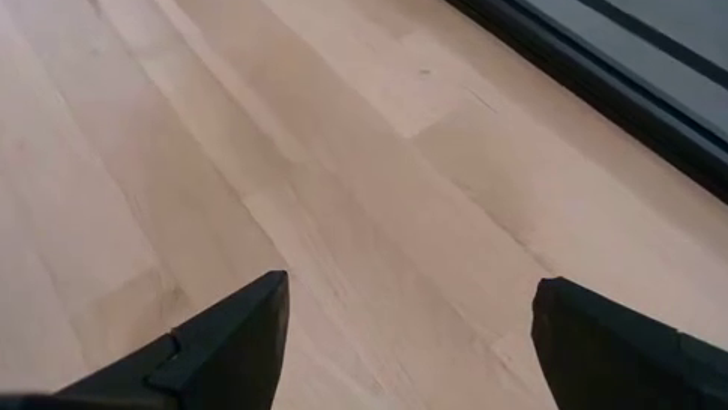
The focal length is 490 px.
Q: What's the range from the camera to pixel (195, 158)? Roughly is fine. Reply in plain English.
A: Close to 11 inches.
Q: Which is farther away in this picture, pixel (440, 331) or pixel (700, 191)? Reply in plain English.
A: Pixel (700, 191), by depth.
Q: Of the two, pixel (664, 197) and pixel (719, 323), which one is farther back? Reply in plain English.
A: The more distant is pixel (664, 197).
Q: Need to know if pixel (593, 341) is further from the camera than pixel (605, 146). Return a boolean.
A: False
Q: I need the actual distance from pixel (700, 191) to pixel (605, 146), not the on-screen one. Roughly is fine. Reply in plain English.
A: Just about 2 inches.
